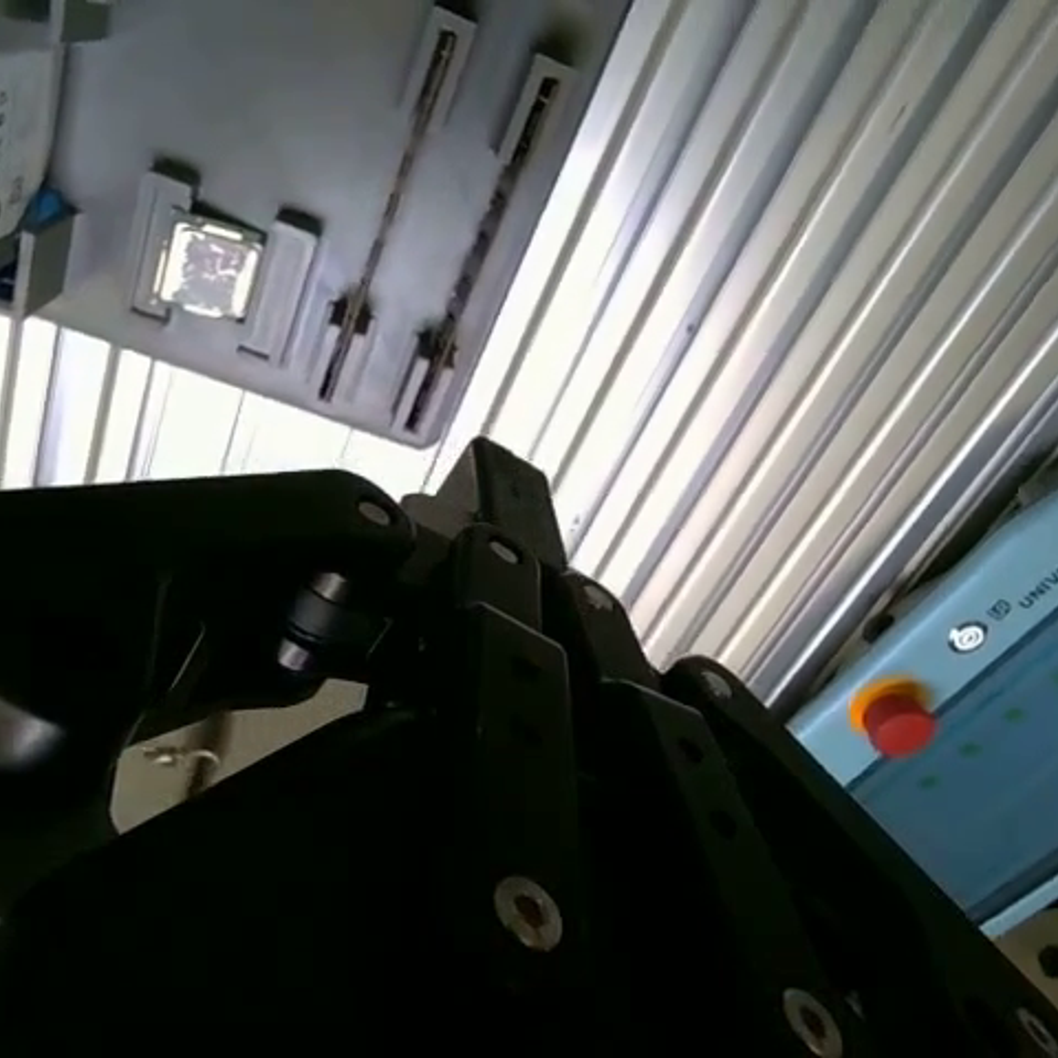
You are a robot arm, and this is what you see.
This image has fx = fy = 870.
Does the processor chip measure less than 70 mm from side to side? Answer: Yep.
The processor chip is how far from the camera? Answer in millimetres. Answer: 325
